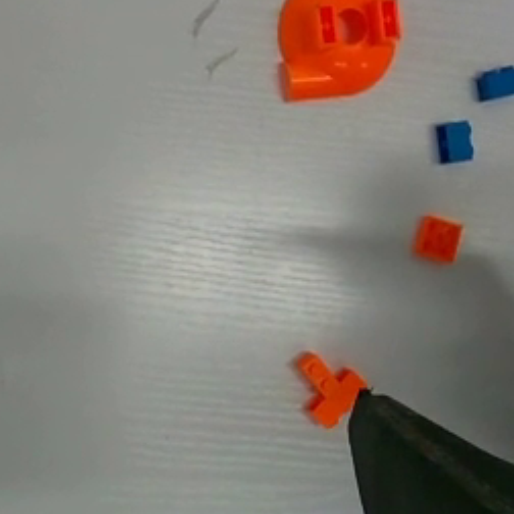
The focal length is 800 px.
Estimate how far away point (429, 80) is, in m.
0.313
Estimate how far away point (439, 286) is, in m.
0.322
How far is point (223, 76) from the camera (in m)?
0.299
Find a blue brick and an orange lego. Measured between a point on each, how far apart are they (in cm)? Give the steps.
Blue brick: pixel (453, 135), depth ≈ 31.0 cm
Orange lego: pixel (339, 25), depth ≈ 30.2 cm
Offset in the image plane ≈ 6.1 cm
Depth offset = 31.0 − 30.2 = 0.8 cm
Total distance = √(offset in the image plane² + depth offset²) = √(6.1² + 0.8²) = 6.2 cm
